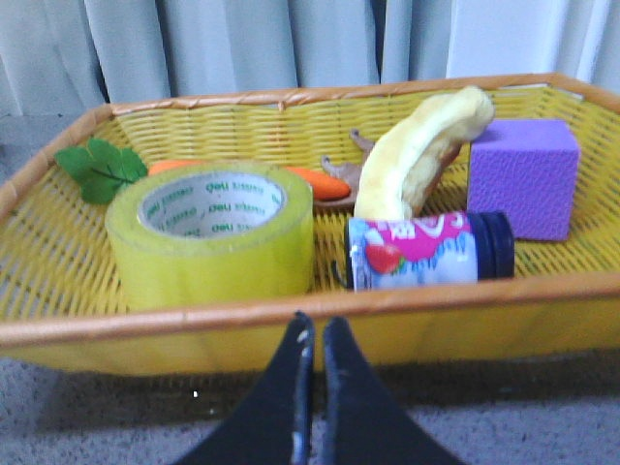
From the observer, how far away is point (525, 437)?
196 millimetres

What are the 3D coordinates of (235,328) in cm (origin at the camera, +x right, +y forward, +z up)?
(-2.7, 16.6, -3.7)

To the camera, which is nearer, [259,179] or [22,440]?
[22,440]

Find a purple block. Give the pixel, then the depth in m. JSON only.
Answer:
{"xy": [523, 174], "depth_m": 0.287}

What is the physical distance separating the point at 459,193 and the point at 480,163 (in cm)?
8.1

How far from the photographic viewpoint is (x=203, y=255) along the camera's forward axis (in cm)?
21.6

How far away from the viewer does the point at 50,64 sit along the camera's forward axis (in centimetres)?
56.1

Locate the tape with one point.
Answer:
[211, 235]

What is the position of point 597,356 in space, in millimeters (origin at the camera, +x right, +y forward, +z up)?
(137, 232, -65)

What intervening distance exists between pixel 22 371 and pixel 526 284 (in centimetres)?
23.3

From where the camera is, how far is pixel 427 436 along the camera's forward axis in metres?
0.068

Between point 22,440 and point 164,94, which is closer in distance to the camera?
point 22,440

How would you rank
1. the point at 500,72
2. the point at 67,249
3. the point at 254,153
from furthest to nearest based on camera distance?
the point at 500,72, the point at 254,153, the point at 67,249

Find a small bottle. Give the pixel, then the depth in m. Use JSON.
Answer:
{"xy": [426, 250], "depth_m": 0.227}

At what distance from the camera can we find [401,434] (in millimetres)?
68

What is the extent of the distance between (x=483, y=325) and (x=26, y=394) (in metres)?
0.207

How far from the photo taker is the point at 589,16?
55.6 centimetres

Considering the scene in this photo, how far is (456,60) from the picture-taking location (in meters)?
0.594

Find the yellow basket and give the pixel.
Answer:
(292,310)

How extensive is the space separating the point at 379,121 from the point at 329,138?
0.045 metres

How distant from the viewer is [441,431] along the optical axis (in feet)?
0.657

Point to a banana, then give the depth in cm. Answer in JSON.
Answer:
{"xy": [417, 156], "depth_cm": 30.1}
